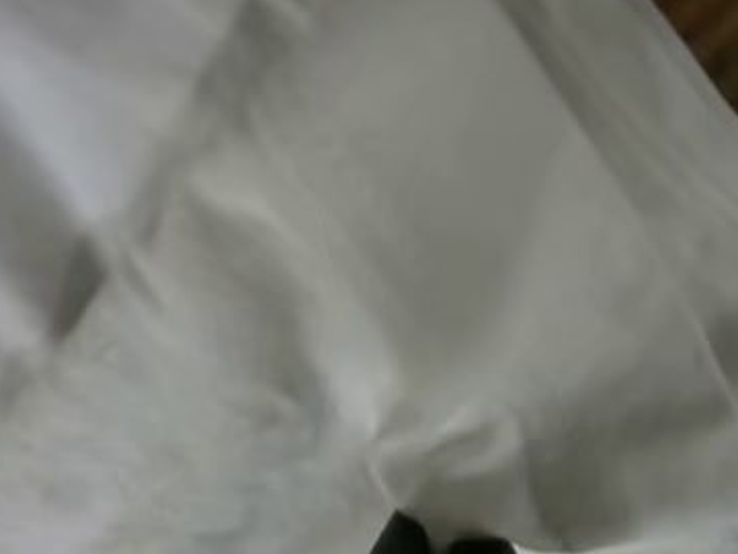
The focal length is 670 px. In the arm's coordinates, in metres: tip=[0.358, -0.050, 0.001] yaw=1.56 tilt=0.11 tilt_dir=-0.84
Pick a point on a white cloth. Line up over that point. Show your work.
White cloth: at (449, 269)
Spot straight below the gripper: (443, 485)
Gap right in the image ≈ 0.001 m
Gap up in the image ≈ 0.036 m
Image right, in the arm's axes = (cos(yaw), sin(yaw)) = (cos(1.56), sin(1.56)) = (0.011, 1.000)
Image up, in the arm's axes = (-sin(yaw), cos(yaw)) = (-1.000, 0.011)
Move = gap right × image right + gap up × image up = 0.001 × (0.011, 1.000) + 0.036 × (-1.000, 0.011) = (-0.036, 0.001) m
Target = tip + move = (0.358, -0.050) + (-0.036, 0.001) = (0.322, -0.049) m
Length of the move = √((-0.036)² + 0.001²) = 0.036 m
Lined up before moving (within 0.02 m)? 0.036 ≥ 0.02, so no
